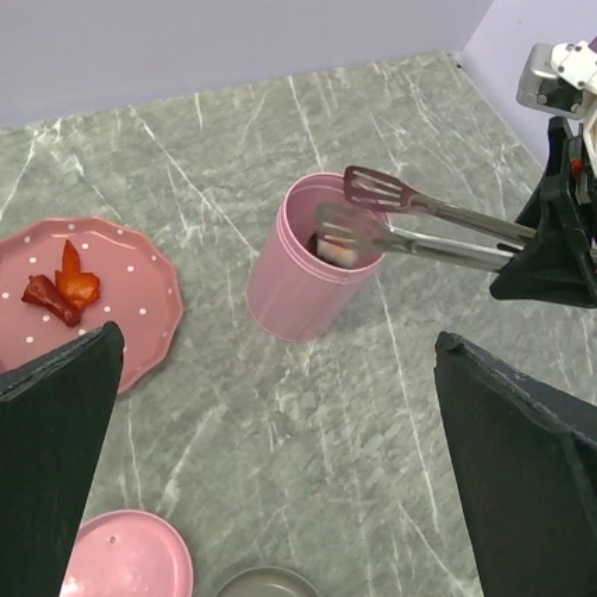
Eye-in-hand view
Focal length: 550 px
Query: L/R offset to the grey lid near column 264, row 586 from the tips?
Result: 2.3 cm left.
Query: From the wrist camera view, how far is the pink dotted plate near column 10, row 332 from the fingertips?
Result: 43.8 cm.
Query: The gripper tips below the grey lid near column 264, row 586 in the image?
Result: No.
